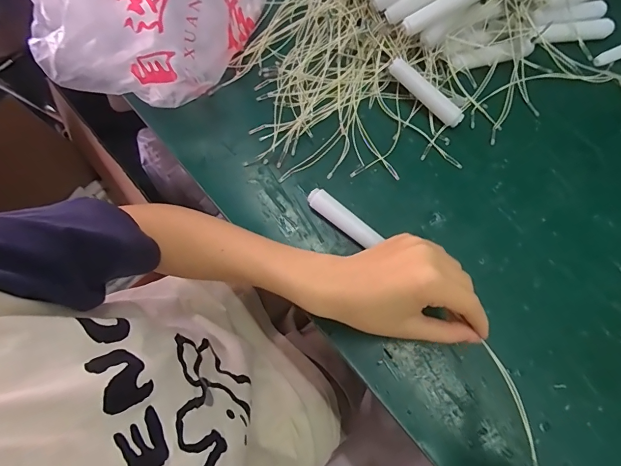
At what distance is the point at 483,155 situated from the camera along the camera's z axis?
40.4 cm

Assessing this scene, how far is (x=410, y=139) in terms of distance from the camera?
0.412 metres

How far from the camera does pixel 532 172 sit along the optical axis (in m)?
0.398

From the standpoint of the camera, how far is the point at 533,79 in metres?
0.420

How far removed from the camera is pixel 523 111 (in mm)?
416

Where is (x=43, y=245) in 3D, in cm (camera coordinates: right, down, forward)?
(-17.9, 0.8, 26.6)

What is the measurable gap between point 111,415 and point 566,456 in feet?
1.151

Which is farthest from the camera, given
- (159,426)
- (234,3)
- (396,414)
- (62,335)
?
(234,3)

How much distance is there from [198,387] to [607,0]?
59.1 centimetres

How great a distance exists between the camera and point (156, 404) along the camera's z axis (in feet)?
0.945

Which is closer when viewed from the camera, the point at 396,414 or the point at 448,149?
the point at 396,414

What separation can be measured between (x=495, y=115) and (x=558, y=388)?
0.268 metres

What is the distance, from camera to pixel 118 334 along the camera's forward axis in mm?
298

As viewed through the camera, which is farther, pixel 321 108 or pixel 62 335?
pixel 321 108

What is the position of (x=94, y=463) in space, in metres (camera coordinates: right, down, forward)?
(-0.116, 0.124, 0.213)

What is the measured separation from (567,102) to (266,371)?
477mm

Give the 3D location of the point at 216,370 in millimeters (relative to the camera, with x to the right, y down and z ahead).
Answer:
(-101, 148, 427)

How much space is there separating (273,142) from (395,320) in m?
0.220

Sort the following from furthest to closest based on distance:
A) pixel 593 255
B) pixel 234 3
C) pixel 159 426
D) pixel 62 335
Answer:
pixel 234 3 → pixel 593 255 → pixel 159 426 → pixel 62 335

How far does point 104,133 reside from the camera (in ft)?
4.515

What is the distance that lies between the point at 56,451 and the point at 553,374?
370mm

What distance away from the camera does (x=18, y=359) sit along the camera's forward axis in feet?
0.713

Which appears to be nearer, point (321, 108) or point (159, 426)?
point (159, 426)
